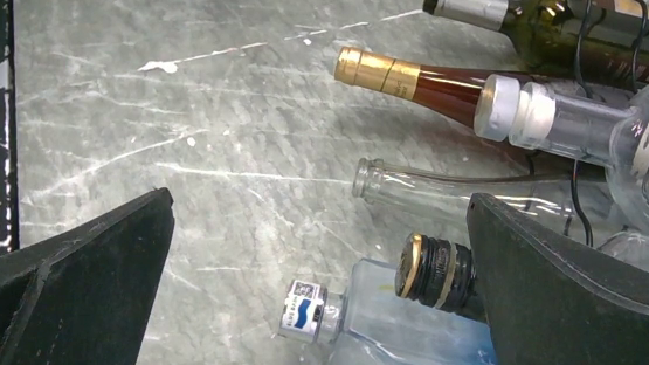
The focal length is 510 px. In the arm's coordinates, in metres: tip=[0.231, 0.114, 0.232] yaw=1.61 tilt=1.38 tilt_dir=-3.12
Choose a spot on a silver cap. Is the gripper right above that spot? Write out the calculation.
Silver cap: pixel (308, 294)
Spot straight below the gripper: (307, 313)
Gap right in the picture ≈ 0.000 m
Gap up in the picture ≈ 0.011 m
Picture right, in the arm's axes = (cos(yaw), sin(yaw)) = (cos(1.61), sin(1.61)) = (-0.039, 0.999)
Picture up, in the arm's axes = (-sin(yaw), cos(yaw)) = (-0.999, -0.039)
Move = gap right × picture right + gap up × picture up = 0.000 × (-0.039, 0.999) + 0.011 × (-0.999, -0.039) = (-0.011, 0.000) m
New position = tip + move = (0.231, 0.114) + (-0.011, 0.000) = (0.220, 0.114) m
Length of the move = √((-0.011)² + 0.000²) = 0.011 m
Lined up (within 0.02 m)? 0.011 < 0.02, so yes
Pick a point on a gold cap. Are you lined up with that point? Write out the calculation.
Gold cap: pixel (366, 69)
Spot straight below the gripper: (307, 313)
Gap right in the picture ≈ 0.040 m
Gap up in the picture ≈ 0.182 m
Picture right, in the arm's axes = (cos(yaw), sin(yaw)) = (cos(1.61), sin(1.61)) = (-0.039, 0.999)
Picture up, in the arm's axes = (-sin(yaw), cos(yaw)) = (-0.999, -0.039)
Move = gap right × picture right + gap up × picture up = 0.040 × (-0.039, 0.999) + 0.182 × (-0.999, -0.039) = (-0.183, 0.033) m
New position = tip + move = (0.231, 0.114) + (-0.183, 0.033) = (0.048, 0.147) m
Length of the move = √((-0.183)² + 0.033²) = 0.186 m
Lined up (within 0.02 m)? 0.186 ≥ 0.02, so no
